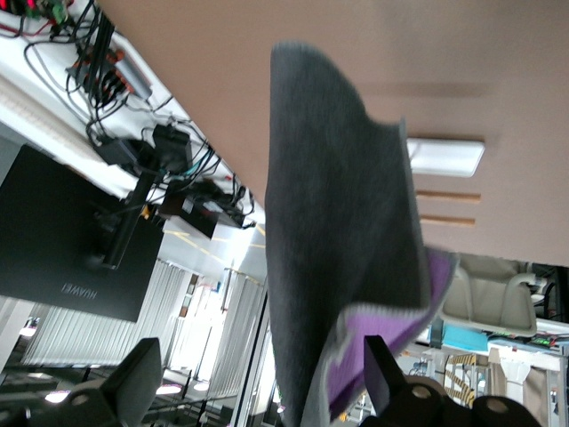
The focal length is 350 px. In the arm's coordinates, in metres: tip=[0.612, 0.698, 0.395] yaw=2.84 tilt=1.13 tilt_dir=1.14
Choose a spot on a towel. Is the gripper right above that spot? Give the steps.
Towel: pixel (338, 223)
Going straight down, the gripper lands at: (291, 235)
Offset right in the image ≈ 0.023 m
Offset up in the image ≈ -0.003 m
Image right, in the arm's axes = (cos(yaw), sin(yaw)) = (cos(2.84), sin(2.84)) = (-0.955, 0.297)
Image up, in the arm's axes = (-sin(yaw), cos(yaw)) = (-0.297, -0.955)
Move = offset right · image right + offset up · image up = 0.023 · (-0.955, 0.297) + (-0.003) · (-0.297, -0.955) = (-0.021, 0.010) m
Goal = tip + move = (0.612, 0.698) + (-0.021, 0.010) = (0.591, 0.708) m
Distance to move = √((-0.021)² + 0.010²) = 0.023 m
Lined up (within 0.02 m)? 0.023 ≥ 0.02, so no
